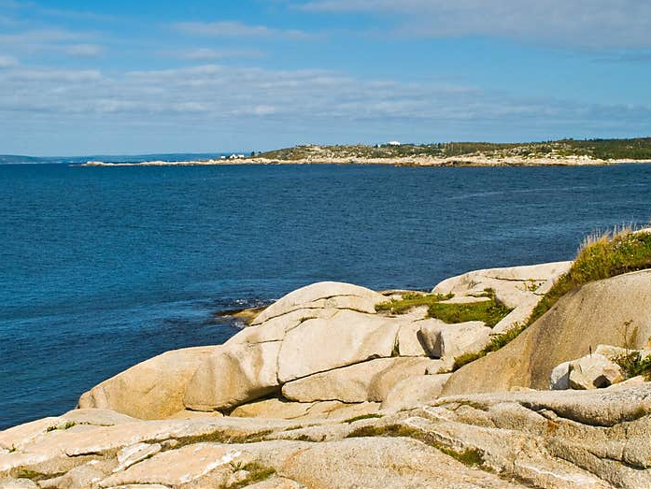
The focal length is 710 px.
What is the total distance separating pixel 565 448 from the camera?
9411 millimetres

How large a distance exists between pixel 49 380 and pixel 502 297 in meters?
22.2

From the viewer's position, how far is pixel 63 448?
13.2 meters

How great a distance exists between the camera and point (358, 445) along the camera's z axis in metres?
10.4

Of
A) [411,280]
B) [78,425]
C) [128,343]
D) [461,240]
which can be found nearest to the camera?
[78,425]

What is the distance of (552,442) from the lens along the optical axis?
9.64 metres

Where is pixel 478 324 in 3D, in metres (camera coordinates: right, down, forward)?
(4.97, 2.61, 22.99)

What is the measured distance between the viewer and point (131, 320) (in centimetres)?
4498

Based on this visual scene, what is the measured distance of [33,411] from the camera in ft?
100

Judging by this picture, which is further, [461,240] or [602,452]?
[461,240]

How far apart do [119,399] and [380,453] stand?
19.4 m

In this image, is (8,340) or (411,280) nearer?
(8,340)

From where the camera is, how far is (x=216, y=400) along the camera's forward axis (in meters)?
26.5

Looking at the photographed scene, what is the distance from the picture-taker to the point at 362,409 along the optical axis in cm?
2242

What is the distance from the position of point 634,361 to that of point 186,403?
1871cm

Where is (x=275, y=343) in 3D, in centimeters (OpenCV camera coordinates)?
(-182, 365, 2624)

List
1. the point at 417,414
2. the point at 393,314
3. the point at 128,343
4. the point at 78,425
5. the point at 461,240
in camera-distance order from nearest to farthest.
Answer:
the point at 417,414
the point at 78,425
the point at 393,314
the point at 128,343
the point at 461,240

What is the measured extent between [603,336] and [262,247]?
198ft

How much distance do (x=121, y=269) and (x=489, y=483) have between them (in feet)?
189

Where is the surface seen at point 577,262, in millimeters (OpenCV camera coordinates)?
(6629, 468, 18620)

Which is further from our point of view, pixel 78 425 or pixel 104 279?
pixel 104 279

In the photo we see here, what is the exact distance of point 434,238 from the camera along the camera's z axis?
76.2 metres

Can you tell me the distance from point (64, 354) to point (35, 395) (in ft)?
19.1
